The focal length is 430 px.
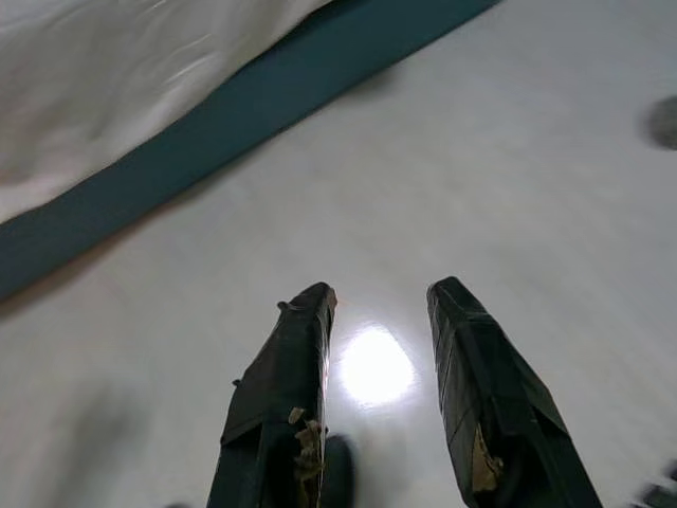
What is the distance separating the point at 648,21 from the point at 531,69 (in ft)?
0.876

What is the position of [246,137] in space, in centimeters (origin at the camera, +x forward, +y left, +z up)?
(84.7, 18.2, 21.8)

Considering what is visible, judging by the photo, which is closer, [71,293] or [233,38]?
[233,38]

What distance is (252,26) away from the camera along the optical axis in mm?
603

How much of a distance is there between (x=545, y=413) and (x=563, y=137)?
90.1cm

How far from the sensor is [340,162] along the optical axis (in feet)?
2.815

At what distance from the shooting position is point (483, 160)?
2.724ft

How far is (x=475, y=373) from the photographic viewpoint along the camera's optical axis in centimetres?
7.1

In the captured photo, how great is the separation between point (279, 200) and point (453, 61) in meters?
0.470

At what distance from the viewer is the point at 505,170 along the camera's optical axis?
822mm

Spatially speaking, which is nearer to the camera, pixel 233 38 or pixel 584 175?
pixel 233 38

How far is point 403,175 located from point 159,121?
43.9 centimetres

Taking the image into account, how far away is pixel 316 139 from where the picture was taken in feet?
2.898

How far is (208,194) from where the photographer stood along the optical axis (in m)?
0.868

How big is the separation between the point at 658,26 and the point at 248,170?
2.926 feet

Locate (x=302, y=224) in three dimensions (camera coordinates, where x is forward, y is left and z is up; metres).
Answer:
(0.819, 0.071, 0.045)

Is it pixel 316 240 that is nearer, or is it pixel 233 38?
pixel 233 38

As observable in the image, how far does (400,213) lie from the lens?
0.809 metres

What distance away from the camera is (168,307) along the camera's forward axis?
80.1cm

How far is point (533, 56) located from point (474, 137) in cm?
23.2

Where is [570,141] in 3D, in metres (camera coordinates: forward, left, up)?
(0.832, -0.446, 0.207)
